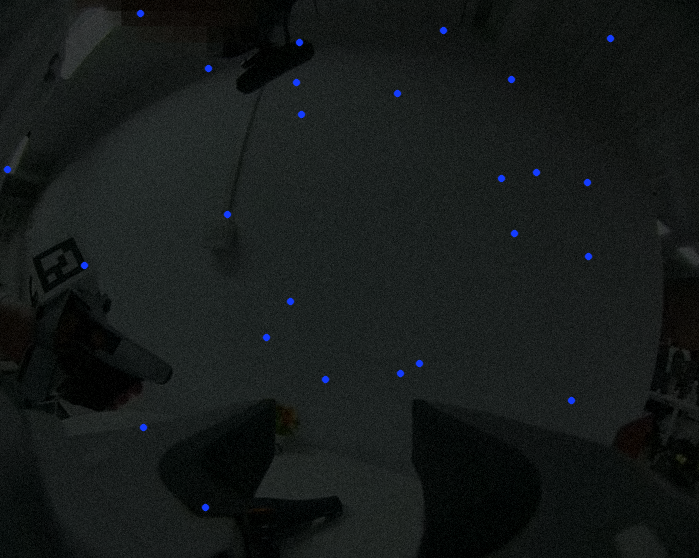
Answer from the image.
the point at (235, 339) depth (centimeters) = 53.6
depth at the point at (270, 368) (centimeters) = 52.2
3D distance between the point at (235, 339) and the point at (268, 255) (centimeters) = 26.1
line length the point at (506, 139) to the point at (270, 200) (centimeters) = 75.8
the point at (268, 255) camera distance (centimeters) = 54.8
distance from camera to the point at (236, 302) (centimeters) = 54.5
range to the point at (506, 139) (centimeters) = 52.0
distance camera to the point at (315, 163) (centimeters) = 56.0
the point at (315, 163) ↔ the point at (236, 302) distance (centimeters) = 45.6
